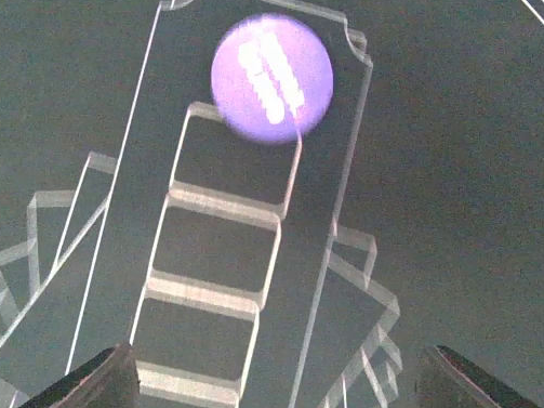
1. What is the distance between the camera and point <250, 104>? Round it.
Point <250, 104> sits about 16 centimetres away.
2. How far back from the lens is point <281, 154>? Round it.
I'd say 16 centimetres.
3. Compute the depth of point <322, 53> in camera coordinates. Round it.
I'd say 16 centimetres.
4. How far away does point <488, 47> sit from the point where this was shot? Round it.
17 centimetres.
5. the depth at point <313, 99>? Round it.
I'd estimate 16 centimetres.
